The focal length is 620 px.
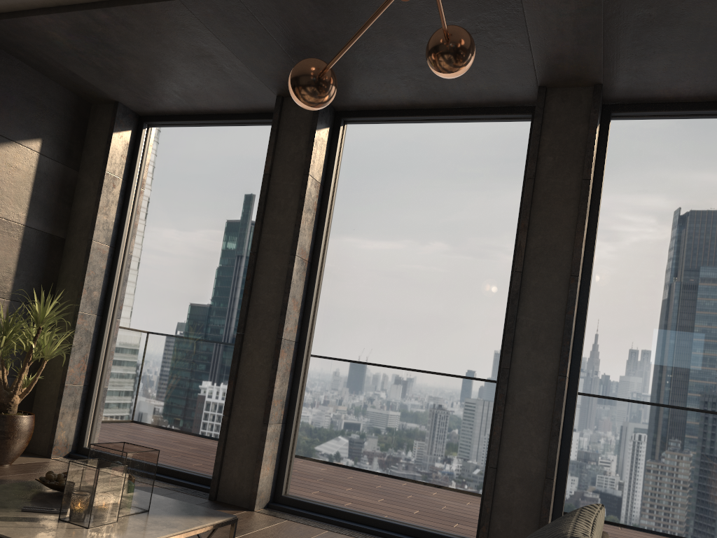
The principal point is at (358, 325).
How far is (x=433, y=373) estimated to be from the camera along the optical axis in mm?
4227

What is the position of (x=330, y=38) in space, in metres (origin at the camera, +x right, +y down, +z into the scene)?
(-0.17, -1.74, 3.73)

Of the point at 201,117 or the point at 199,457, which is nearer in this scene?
the point at 199,457

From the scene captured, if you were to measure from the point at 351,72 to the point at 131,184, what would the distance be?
7.73 feet

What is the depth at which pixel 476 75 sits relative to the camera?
3.91 m

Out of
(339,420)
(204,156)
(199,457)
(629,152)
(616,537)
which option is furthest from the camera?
(204,156)

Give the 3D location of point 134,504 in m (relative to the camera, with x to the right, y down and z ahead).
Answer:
(-0.92, 0.73, 2.54)

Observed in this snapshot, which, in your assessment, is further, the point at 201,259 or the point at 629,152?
the point at 201,259

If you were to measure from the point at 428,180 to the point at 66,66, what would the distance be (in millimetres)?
2886

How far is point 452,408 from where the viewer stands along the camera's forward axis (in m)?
4.15

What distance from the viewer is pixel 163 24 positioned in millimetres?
3873

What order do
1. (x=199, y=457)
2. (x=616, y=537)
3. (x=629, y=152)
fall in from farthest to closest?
(x=199, y=457)
(x=629, y=152)
(x=616, y=537)

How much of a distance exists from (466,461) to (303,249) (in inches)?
73.8

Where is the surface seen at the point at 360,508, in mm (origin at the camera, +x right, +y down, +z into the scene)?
(12, 1265, 4286)

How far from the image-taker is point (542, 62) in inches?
144

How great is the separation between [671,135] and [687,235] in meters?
0.65

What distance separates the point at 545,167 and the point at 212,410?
299 cm

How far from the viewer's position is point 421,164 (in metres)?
4.46

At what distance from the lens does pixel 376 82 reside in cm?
420

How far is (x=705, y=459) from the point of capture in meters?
3.58

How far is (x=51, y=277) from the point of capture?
519cm

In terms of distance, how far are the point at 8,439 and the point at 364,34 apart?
11.9 feet

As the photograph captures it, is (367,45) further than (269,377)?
No
